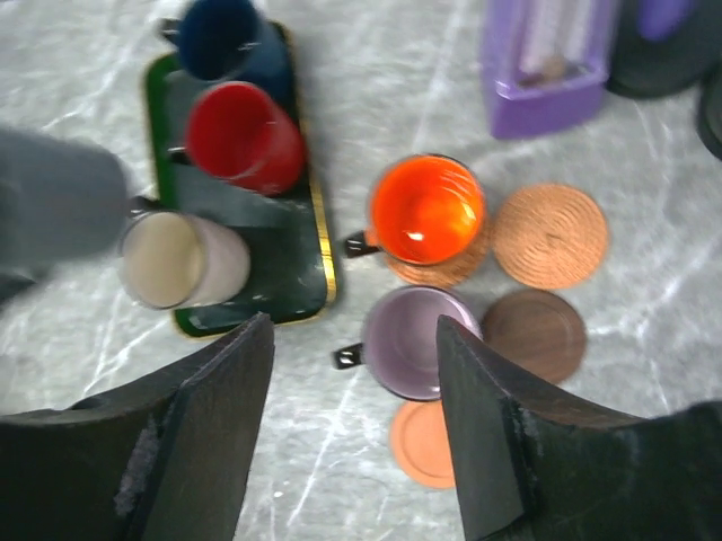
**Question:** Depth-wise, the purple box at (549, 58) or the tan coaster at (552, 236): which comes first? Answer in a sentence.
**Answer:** Looking at the purple box at (549, 58) and the tan coaster at (552, 236), what sits nearer the lens is the purple box.

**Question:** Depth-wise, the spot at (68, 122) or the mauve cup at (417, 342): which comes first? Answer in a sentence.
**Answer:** Looking at the spot at (68, 122) and the mauve cup at (417, 342), what sits nearer the lens is the mauve cup at (417, 342).

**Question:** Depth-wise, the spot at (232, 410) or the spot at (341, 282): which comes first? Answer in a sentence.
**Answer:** Looking at the spot at (232, 410) and the spot at (341, 282), what sits nearer the lens is the spot at (232, 410).

